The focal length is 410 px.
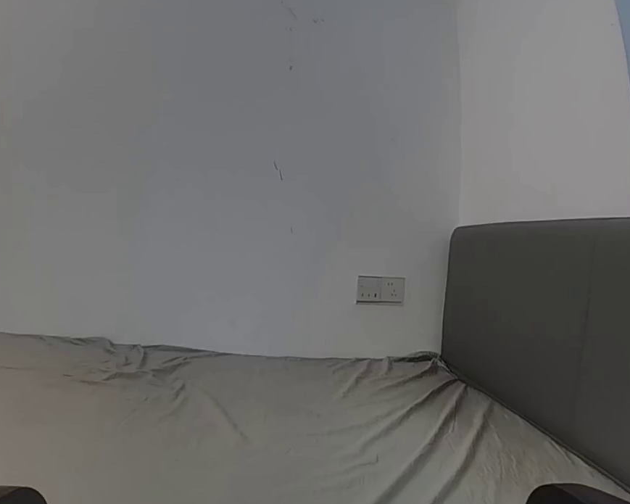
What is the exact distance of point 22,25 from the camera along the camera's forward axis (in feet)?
4.142

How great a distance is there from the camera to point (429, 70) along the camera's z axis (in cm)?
147.3

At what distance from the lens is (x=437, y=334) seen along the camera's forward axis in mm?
1486

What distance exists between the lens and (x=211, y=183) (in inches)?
54.62

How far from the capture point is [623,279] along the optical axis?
2.084ft

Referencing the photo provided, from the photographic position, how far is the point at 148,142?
1.355 m

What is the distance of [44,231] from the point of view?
4.276 feet

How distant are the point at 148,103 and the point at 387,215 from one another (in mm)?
953

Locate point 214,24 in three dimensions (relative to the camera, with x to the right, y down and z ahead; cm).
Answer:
(-36.4, -86.4, 137.8)

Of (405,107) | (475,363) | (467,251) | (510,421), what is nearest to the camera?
(510,421)

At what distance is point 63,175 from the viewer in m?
1.311

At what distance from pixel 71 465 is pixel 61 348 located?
30.58 inches

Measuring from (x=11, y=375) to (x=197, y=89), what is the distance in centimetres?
112.0

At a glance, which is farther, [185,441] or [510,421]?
[510,421]

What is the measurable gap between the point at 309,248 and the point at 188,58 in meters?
0.832

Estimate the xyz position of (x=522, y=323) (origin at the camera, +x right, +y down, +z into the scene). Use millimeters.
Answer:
(535, 173, 965)

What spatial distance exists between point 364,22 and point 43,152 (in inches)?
51.50

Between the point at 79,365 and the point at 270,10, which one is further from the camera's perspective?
the point at 270,10

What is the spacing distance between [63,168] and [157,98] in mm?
433

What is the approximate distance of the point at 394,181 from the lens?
1.463m

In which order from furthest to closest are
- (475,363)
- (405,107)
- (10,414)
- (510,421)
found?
(405,107) > (475,363) > (510,421) > (10,414)

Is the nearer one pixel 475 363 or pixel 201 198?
pixel 475 363

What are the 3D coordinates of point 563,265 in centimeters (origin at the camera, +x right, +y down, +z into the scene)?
(56.0, 2.1, 82.3)
